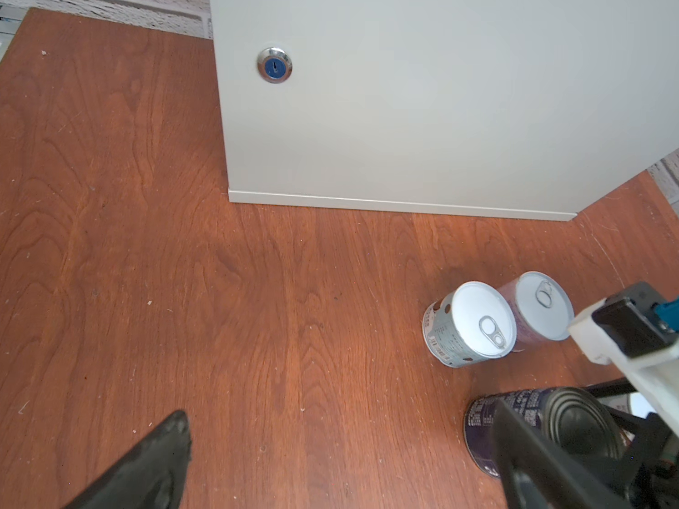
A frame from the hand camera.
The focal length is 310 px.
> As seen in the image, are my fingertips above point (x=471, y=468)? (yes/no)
Yes.
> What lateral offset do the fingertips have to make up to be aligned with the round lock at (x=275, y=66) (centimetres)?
4.7 centimetres to the left.
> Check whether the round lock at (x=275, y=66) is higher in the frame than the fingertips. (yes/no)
Yes.
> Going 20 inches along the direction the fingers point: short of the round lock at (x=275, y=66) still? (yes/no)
No.
